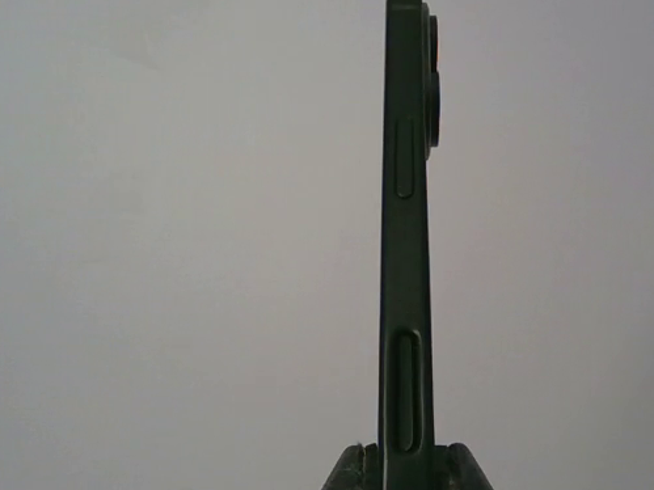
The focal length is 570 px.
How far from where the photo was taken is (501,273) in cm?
41.9

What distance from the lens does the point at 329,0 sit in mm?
460

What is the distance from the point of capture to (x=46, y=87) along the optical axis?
0.518 m

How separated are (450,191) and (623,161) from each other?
0.129m

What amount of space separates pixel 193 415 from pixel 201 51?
304 millimetres

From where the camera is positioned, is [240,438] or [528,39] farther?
[240,438]

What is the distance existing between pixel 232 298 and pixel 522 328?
9.28 inches

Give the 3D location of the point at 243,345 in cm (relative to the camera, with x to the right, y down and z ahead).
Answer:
(-6.8, 8.4, 48.0)

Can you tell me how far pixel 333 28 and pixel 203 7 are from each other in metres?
0.112

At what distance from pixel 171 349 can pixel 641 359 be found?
1.242ft

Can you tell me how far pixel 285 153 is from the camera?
0.470 metres

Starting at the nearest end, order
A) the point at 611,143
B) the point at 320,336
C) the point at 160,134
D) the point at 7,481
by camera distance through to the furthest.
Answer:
the point at 611,143 → the point at 320,336 → the point at 160,134 → the point at 7,481

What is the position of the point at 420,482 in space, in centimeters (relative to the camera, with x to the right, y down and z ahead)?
(1.2, 3.2, 7.3)

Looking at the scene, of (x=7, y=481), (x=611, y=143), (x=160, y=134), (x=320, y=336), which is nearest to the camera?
(x=611, y=143)

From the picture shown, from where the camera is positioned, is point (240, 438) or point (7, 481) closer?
point (240, 438)

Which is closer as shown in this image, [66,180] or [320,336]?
[320,336]

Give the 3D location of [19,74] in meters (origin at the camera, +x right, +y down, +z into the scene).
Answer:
(-0.261, -0.146, 0.524)

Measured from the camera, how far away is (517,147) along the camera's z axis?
1.362 ft

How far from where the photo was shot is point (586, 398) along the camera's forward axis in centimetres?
40.5

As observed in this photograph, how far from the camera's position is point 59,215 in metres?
0.516

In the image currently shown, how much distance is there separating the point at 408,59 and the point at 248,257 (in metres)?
0.386

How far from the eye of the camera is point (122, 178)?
0.503 meters

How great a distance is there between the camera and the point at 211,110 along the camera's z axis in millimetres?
485
